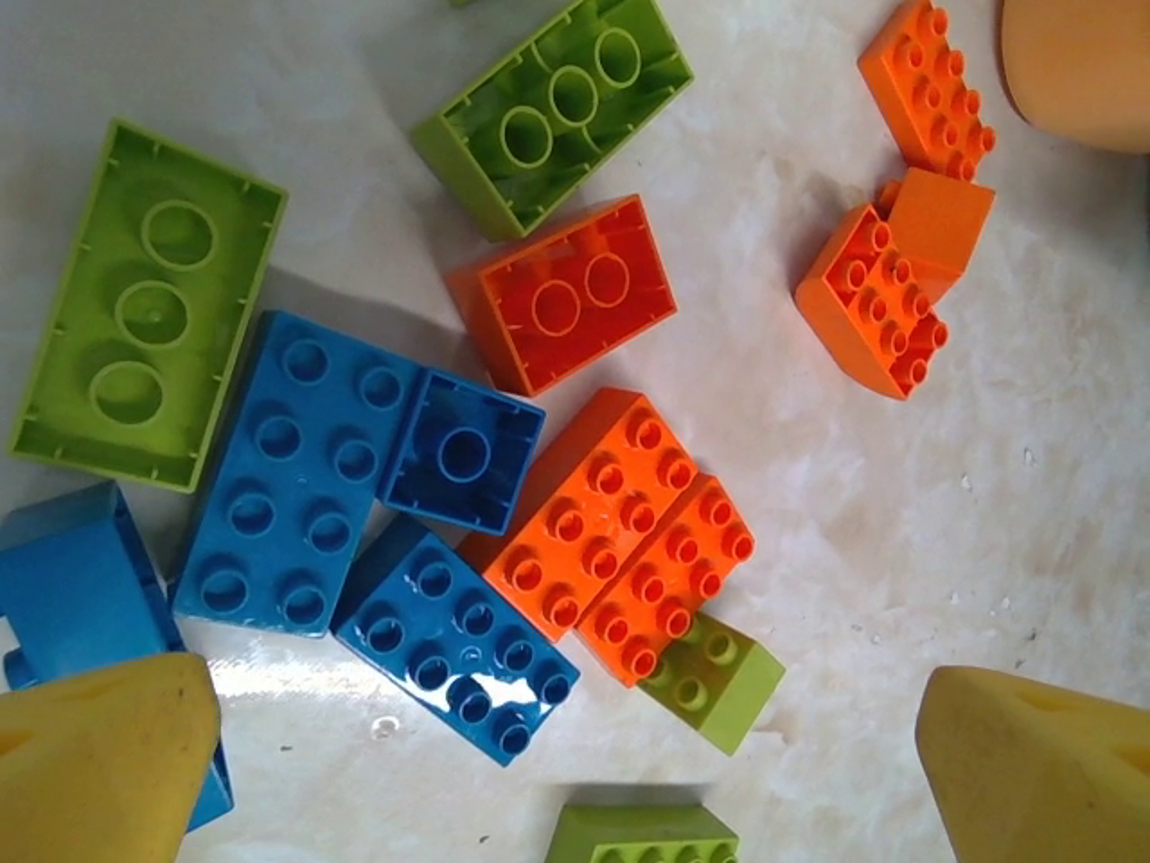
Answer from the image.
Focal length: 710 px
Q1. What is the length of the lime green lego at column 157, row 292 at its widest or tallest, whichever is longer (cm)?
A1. 6.3 centimeters

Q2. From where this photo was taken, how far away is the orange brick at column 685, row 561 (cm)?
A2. 21.2 centimeters

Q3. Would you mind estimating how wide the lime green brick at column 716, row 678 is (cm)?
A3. 3.3 centimeters

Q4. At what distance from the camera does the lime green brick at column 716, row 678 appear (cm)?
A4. 20.8 centimeters

